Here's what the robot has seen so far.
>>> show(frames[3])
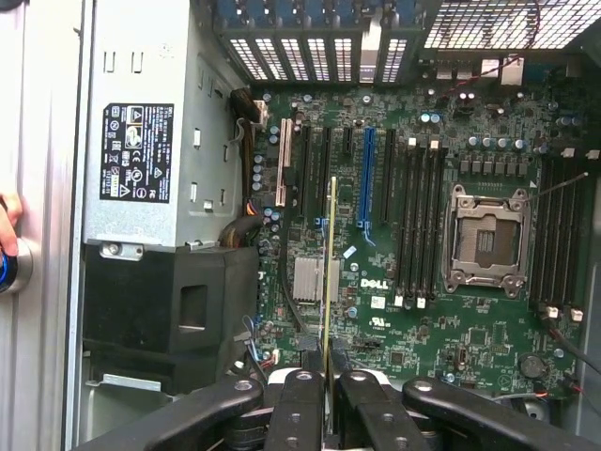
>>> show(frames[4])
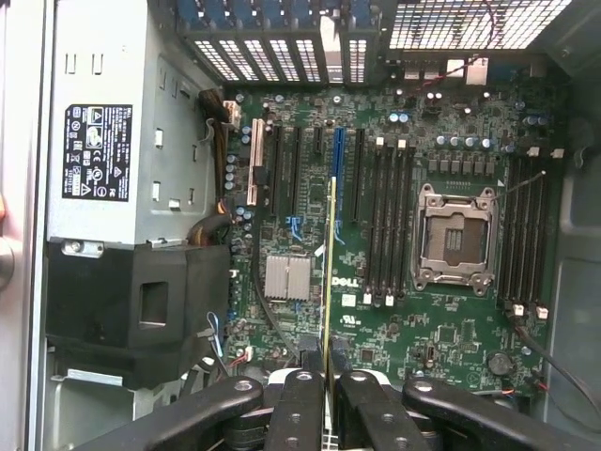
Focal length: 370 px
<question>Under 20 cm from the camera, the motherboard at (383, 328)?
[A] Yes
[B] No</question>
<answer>[B]</answer>
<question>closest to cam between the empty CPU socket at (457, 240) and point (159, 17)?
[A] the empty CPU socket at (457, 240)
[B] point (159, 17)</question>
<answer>[B]</answer>
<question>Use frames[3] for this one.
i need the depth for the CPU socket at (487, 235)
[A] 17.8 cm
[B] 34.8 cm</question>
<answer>[B]</answer>
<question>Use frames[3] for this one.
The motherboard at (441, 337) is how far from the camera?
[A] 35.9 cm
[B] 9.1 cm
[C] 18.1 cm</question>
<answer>[A]</answer>
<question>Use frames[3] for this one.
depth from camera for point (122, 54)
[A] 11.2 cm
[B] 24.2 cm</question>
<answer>[B]</answer>
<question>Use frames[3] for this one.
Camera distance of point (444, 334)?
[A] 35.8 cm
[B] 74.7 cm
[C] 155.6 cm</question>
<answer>[A]</answer>
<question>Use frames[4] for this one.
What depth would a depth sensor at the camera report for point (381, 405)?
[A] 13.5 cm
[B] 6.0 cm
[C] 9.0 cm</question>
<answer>[C]</answer>
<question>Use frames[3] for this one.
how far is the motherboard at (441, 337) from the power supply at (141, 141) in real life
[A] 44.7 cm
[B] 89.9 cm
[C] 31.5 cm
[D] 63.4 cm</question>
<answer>[C]</answer>
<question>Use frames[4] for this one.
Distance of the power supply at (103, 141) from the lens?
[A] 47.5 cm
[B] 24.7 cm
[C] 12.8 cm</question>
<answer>[B]</answer>
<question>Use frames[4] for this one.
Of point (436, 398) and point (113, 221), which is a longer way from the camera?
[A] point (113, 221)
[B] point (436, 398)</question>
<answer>[A]</answer>
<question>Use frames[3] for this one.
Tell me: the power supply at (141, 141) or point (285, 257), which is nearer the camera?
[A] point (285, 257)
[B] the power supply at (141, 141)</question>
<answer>[B]</answer>
